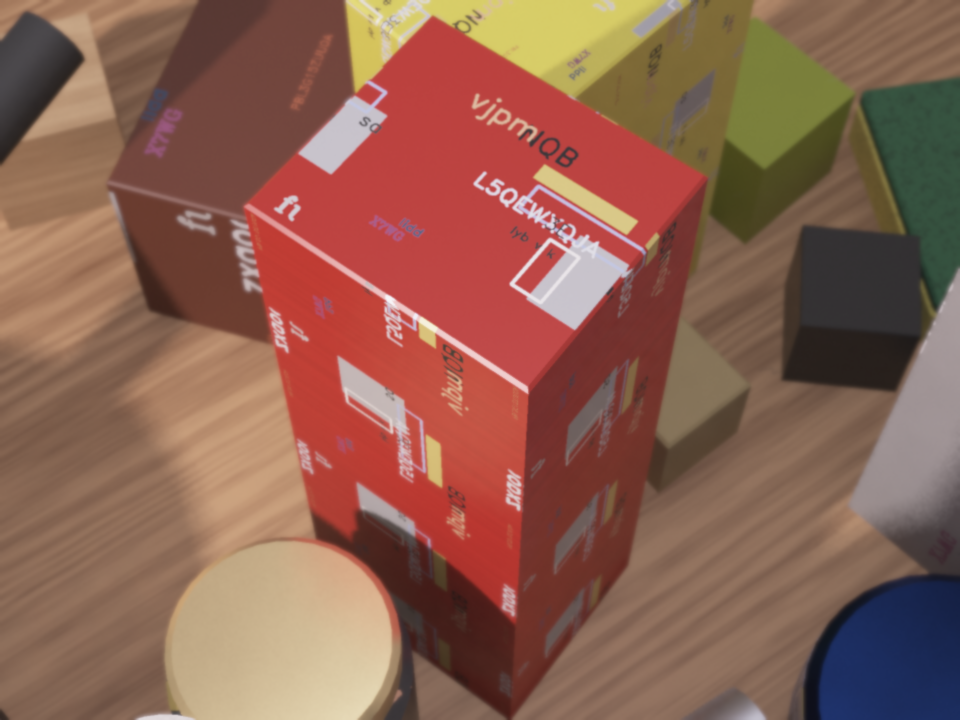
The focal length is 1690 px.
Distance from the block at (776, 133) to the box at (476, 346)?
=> ~26.2 centimetres
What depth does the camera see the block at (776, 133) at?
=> ~55.8 centimetres
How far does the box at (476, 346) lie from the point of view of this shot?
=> ~32.6 centimetres
